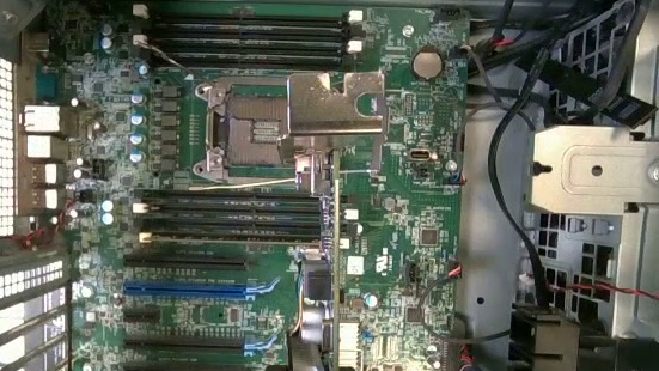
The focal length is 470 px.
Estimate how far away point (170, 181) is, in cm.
34.1
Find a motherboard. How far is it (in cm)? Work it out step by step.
Location: (264, 177)
Endpoints: (65, 217), (458, 217)
Span in the image = 458 - 65 = 393 px
Real span ≈ 28.6 cm
Depth = focal length * real span / span in the image = 470 * 28.6 / 393 = 34.2 cm
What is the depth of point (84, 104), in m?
0.337
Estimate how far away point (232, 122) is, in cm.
33.5
